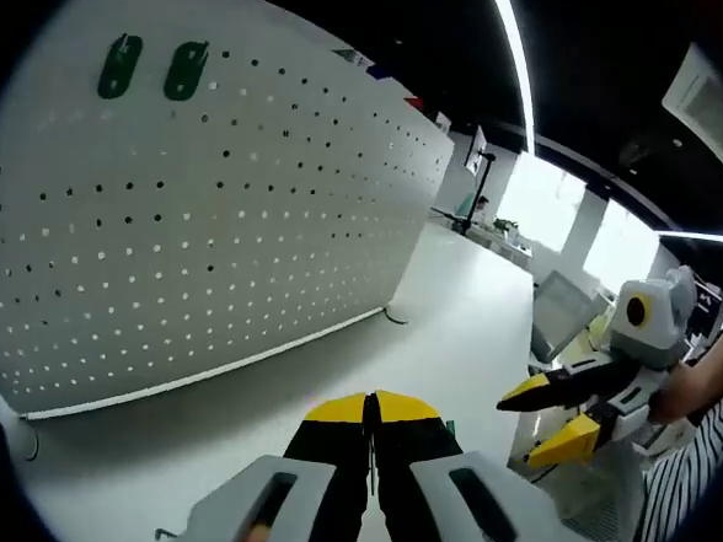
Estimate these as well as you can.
The spot at (537, 229) lies at roughly 439.9 centimetres from the camera.
The z-distance from the camera to the spot at (260, 196) is 21.5 centimetres.
Along the camera's viewing axis, the spot at (534, 322) is 111.5 centimetres out.
